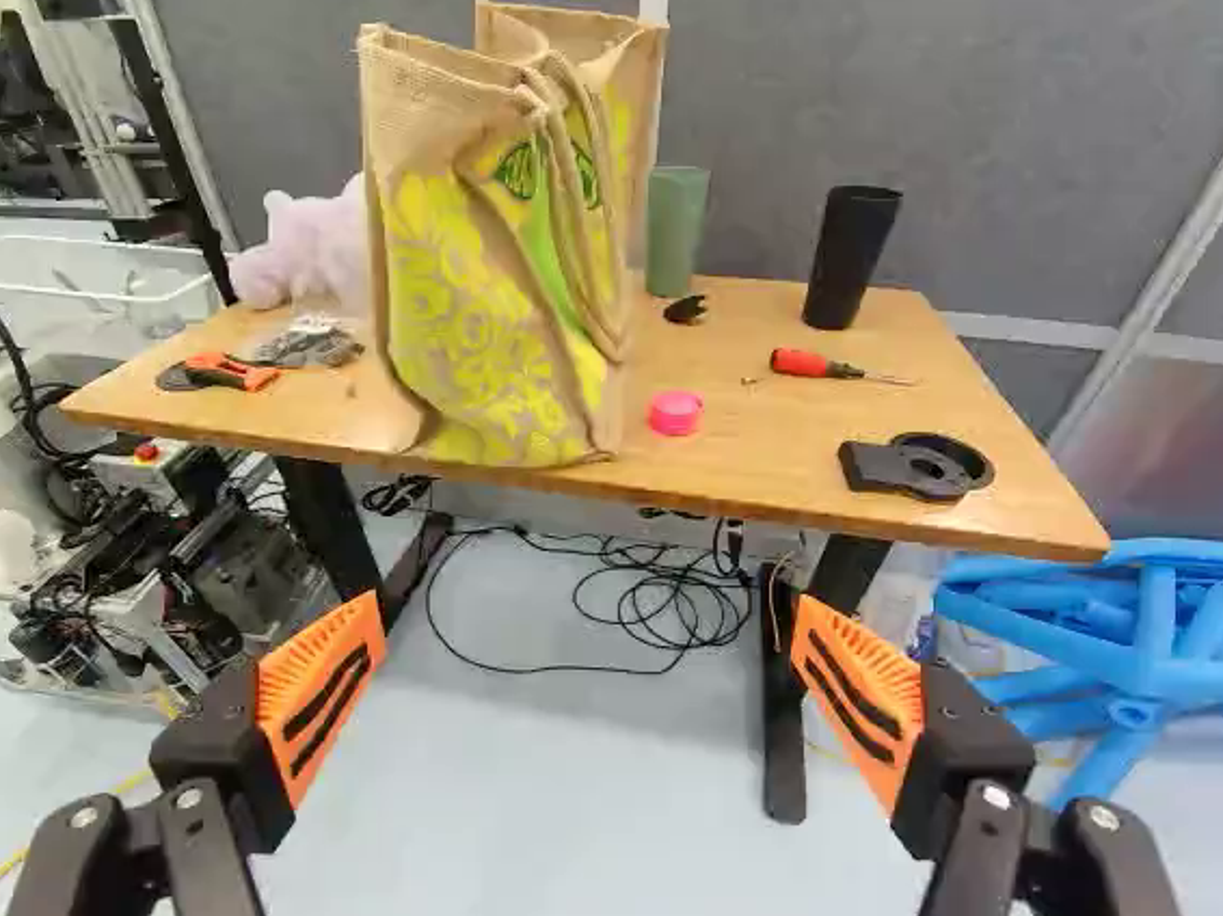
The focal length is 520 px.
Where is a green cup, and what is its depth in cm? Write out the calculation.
Location: (677, 232)
Edge pixels: (648, 230), (700, 233)
Apparent span = sqrt((700 - 648)^2 + (233 - 230)^2) = 52 px
Physical span ≈ 7.8 cm
Distance from the camera = focal length * physical span / apparent span = 520 * 7.8 / 52 = 78.0 cm
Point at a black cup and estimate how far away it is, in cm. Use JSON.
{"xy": [850, 258], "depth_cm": 66.5}
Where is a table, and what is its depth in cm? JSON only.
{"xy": [740, 441], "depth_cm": 53.8}
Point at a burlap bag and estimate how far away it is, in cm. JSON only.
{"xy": [491, 286], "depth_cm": 37.4}
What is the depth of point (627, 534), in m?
1.284
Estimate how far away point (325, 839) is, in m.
0.811
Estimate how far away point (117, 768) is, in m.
0.874
